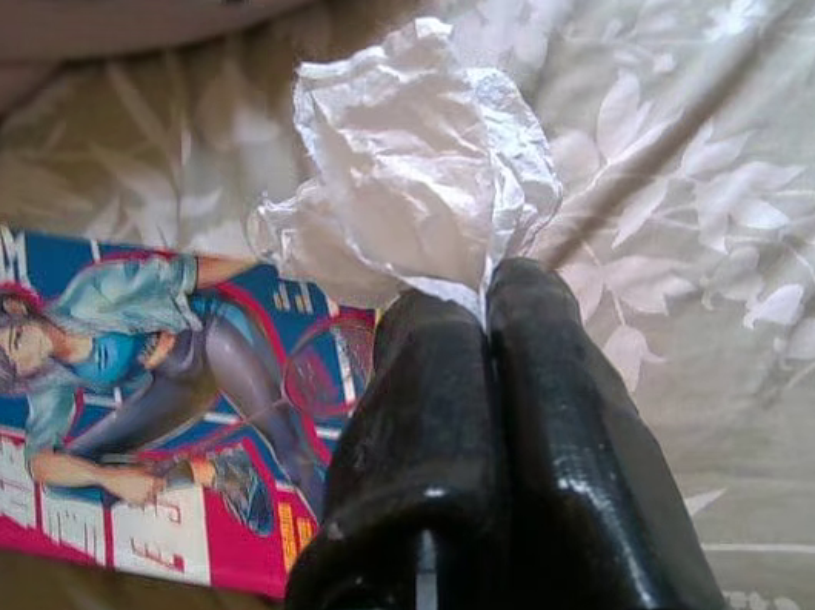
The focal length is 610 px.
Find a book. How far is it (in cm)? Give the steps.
Location: (165, 398)
Endpoints: (129, 571), (178, 254)
Size in the image = sqrt((178 - 129)^2 + (571 - 254)^2) = 321 px
Real size: about 14.6 cm
Distance = focal length * real size / size in the image = 610 * 14.6 / 321 = 27.7 cm
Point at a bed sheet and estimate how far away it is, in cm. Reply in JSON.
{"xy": [749, 238], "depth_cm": 29.8}
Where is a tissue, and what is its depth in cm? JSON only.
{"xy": [435, 185], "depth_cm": 9.2}
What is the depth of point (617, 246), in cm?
30.2
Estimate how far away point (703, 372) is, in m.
0.289
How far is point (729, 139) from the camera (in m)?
0.308
